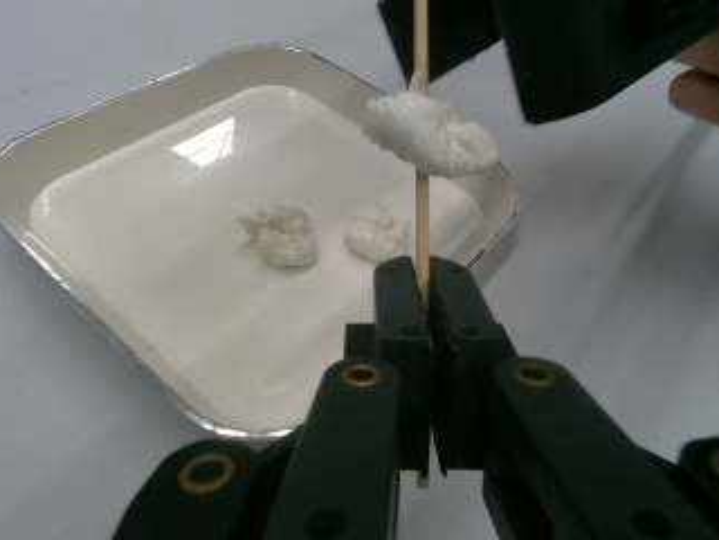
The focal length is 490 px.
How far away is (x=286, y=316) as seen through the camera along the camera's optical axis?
162 millimetres

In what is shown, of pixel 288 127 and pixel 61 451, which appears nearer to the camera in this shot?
pixel 61 451

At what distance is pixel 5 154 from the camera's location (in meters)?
0.167

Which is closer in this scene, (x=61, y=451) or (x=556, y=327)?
(x=61, y=451)

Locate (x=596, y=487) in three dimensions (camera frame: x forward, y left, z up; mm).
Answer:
(49, -24, -22)

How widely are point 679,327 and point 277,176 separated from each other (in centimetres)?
16.7

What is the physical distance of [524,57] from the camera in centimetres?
7.5

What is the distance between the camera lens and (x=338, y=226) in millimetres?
189

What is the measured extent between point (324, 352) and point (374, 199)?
0.239 feet

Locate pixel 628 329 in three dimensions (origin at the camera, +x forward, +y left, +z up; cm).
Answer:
(17.8, -9.9, -2.2)

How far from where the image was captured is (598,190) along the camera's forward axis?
0.226 meters

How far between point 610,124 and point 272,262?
0.205 m

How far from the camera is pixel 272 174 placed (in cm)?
20.3

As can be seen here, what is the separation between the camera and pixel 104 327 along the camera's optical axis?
132 mm

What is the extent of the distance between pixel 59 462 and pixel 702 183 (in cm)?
28.9

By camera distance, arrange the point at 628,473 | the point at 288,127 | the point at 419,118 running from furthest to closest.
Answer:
the point at 288,127 > the point at 419,118 > the point at 628,473

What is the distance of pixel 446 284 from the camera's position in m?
0.087

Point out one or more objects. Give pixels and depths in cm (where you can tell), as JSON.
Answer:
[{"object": "foil-rimmed tray", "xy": [115, 111], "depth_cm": 19.4}, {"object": "wooden skewer", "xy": [421, 192]}]
